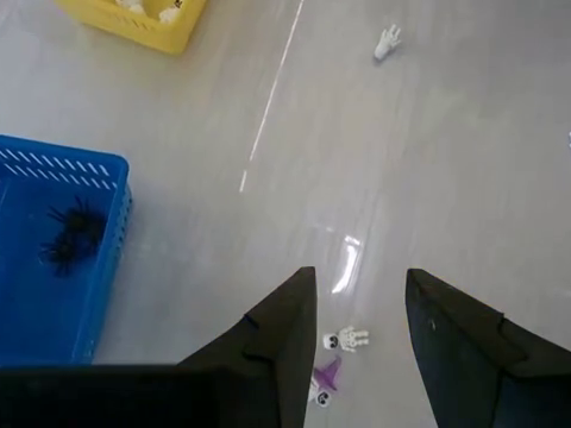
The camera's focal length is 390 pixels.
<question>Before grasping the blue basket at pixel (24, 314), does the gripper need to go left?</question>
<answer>yep</answer>
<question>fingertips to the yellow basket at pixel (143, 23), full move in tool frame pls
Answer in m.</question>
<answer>Using the gripper's own axes, the move from the fingertips to the yellow basket at pixel (143, 23) is 0.143 m to the left, 0.093 m up and 0.207 m forward.</answer>
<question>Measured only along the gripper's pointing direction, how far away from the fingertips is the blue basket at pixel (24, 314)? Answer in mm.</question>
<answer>The forward distance from the fingertips along the gripper's axis to the blue basket at pixel (24, 314) is 126 mm.</answer>
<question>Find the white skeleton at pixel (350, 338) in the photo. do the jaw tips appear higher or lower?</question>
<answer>In the photo, the jaw tips appear higher than the white skeleton at pixel (350, 338).</answer>
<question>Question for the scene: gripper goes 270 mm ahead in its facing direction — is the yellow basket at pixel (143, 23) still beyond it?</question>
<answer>nope</answer>
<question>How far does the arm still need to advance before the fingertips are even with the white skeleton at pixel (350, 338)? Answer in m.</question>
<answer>Ignoring sideways offset, the white skeleton at pixel (350, 338) is ahead of the fingertips along the gripper's axis by 0.150 m.</answer>
